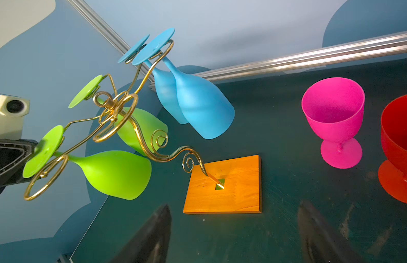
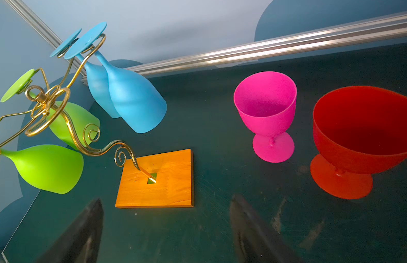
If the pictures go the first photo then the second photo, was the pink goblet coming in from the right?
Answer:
yes
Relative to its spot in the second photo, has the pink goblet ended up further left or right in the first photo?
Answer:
right
